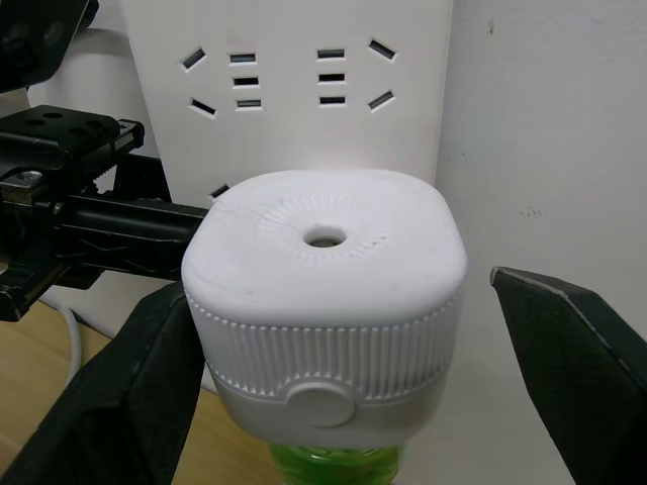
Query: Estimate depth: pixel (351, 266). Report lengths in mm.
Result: 73 mm
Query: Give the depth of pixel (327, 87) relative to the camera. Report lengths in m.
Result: 0.111 m
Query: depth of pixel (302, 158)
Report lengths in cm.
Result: 12.2 cm
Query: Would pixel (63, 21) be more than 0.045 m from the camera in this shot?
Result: yep
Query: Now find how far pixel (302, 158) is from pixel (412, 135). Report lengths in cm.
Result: 3.4 cm
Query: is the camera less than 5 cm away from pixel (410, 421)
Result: nope
